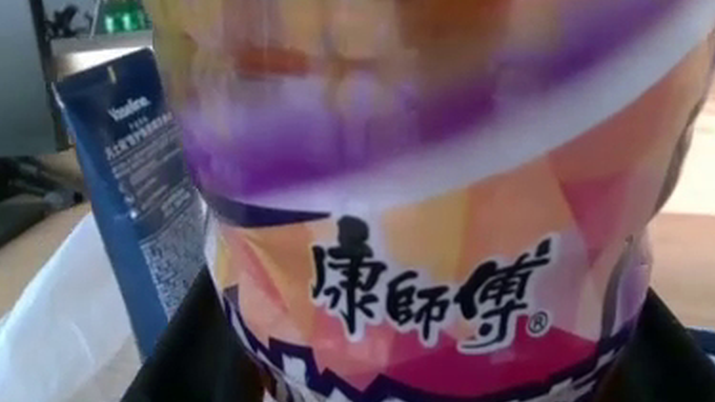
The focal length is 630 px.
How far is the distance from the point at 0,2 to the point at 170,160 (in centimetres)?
30.8

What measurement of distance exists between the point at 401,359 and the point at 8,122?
1.873 ft

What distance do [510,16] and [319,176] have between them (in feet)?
0.077

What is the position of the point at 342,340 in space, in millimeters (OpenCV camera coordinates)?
(-2, 16, 72)

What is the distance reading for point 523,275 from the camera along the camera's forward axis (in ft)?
0.219

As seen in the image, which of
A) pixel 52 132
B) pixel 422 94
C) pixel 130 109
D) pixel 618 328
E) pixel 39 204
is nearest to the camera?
pixel 422 94

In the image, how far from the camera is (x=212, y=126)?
0.067 meters

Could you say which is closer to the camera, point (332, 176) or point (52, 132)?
point (332, 176)

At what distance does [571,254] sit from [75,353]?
1.151ft

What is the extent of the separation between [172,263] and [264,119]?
0.260m

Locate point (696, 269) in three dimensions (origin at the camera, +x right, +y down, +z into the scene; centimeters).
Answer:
(22.8, 4.6, 41.6)

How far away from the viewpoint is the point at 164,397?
0.276ft

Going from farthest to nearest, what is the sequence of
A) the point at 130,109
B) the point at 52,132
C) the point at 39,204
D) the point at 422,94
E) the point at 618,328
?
the point at 39,204 → the point at 52,132 → the point at 130,109 → the point at 618,328 → the point at 422,94

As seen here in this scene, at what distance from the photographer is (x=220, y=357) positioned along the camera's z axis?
91 millimetres

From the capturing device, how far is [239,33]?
60mm

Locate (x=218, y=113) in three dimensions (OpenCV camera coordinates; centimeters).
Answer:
(-1.4, -0.9, 6.6)

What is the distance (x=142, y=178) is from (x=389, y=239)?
0.842 feet

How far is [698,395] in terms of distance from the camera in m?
0.081

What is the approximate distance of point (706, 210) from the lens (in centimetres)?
48.3

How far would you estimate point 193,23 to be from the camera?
63 mm

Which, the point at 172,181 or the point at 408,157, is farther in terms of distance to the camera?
the point at 172,181

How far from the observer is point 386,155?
0.198 feet

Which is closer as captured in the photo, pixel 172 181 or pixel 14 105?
pixel 172 181
